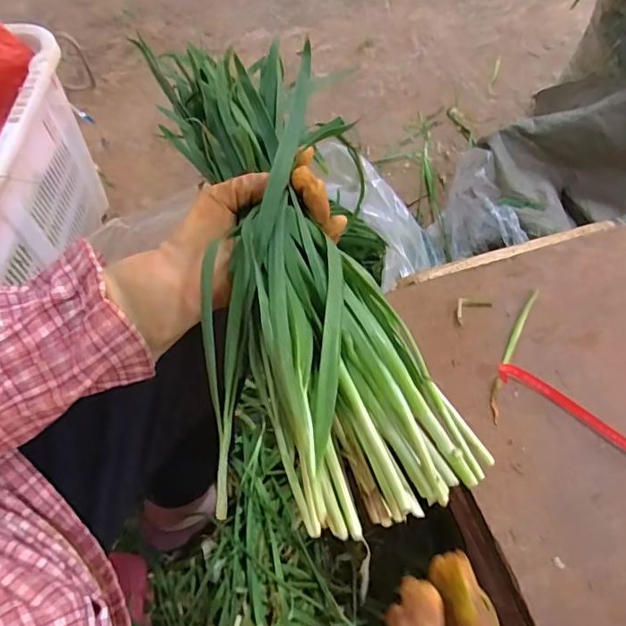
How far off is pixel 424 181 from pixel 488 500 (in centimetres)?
82.8

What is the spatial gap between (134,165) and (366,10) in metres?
0.85

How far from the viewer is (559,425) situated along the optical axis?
1.401 ft

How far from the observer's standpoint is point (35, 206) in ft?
2.41

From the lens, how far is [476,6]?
1462mm

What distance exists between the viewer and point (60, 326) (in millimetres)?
332

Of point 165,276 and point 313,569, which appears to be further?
point 313,569

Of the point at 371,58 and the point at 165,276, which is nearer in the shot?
the point at 165,276

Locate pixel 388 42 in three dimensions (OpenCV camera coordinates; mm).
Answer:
(207, -737, 1366)

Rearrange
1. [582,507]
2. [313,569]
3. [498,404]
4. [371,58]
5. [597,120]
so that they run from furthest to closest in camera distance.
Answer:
[371,58] → [597,120] → [313,569] → [498,404] → [582,507]

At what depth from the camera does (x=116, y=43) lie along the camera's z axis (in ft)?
4.31

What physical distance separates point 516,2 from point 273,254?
1.56 metres

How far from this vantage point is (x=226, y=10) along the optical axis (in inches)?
51.88

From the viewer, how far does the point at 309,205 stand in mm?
363

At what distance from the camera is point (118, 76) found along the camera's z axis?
1300 mm

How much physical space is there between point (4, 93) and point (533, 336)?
34.88 inches

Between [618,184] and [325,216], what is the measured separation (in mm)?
709

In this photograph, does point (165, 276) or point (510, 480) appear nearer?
point (165, 276)

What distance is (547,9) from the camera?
142.6 centimetres

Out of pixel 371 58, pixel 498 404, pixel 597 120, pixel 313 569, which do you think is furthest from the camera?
pixel 371 58

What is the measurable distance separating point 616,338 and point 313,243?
324 mm

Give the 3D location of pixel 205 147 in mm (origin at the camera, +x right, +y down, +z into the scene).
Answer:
(-87, -135, 411)

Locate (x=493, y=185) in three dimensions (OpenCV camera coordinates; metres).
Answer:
(0.307, -0.217, 0.852)
